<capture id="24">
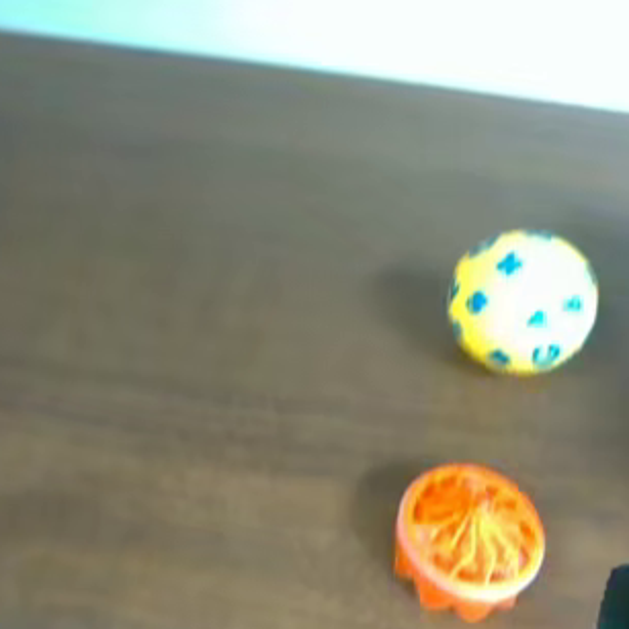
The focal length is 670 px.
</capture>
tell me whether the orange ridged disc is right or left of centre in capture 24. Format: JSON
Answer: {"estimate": "right"}
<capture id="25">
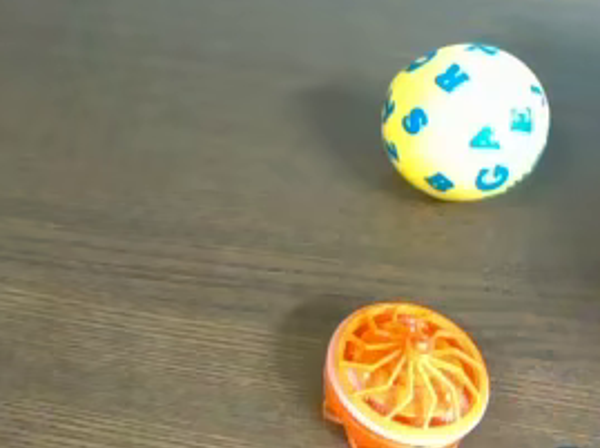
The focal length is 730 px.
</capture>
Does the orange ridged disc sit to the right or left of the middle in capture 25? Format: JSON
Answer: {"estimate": "right"}
